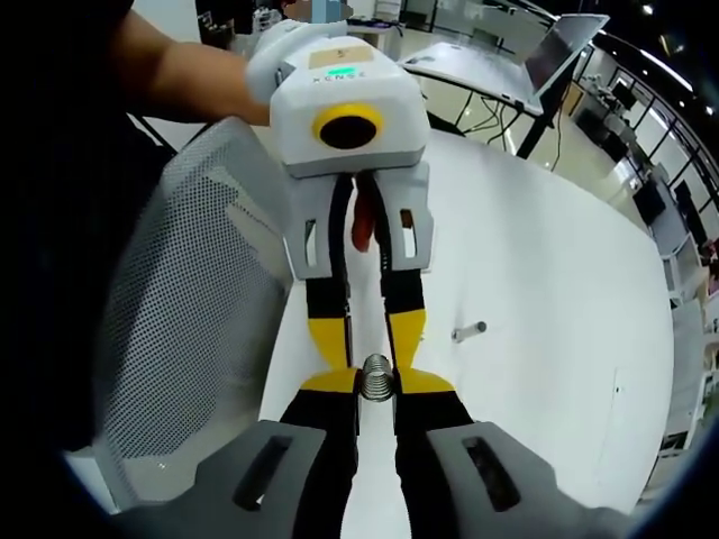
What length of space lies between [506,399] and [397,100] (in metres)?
0.304

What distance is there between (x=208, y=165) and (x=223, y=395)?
230 mm

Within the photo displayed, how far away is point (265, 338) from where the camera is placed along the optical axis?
0.271 metres

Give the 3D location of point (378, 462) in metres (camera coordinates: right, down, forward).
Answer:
(0.010, 0.202, 0.186)

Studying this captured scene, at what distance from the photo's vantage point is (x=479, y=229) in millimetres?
319

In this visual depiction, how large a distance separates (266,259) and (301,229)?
0.560 ft

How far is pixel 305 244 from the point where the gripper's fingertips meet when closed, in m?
0.084

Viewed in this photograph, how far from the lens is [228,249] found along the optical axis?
212 mm

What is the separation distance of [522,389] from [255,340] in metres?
0.335

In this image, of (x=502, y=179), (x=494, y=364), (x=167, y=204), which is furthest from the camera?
(x=502, y=179)

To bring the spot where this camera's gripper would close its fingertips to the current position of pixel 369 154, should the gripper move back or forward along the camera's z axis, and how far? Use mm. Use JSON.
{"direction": "back", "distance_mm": 22}

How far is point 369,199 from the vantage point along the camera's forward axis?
0.152m

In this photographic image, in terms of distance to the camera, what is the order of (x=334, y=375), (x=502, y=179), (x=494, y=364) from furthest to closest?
(x=502, y=179) > (x=494, y=364) > (x=334, y=375)

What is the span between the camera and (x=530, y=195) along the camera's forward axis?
0.366 meters

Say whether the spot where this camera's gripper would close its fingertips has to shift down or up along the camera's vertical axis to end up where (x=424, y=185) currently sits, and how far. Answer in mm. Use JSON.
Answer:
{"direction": "up", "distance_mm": 108}

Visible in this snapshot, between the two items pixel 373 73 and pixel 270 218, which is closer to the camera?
pixel 373 73

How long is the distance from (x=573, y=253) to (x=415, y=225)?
1.315 feet

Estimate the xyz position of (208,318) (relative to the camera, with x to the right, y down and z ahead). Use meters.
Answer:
(-0.154, 0.049, 0.188)

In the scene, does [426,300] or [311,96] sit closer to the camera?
[311,96]

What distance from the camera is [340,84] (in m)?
0.063

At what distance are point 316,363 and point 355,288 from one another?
0.095m

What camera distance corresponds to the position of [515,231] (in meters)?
0.323

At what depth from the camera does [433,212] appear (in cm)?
32.5

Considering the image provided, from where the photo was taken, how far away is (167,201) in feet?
0.446

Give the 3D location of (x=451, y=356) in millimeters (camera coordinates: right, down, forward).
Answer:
(92, 99, 241)

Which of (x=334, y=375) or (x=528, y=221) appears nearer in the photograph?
(x=334, y=375)

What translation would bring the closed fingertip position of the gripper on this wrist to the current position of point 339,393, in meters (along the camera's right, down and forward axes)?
(-0.015, -0.012, -0.042)
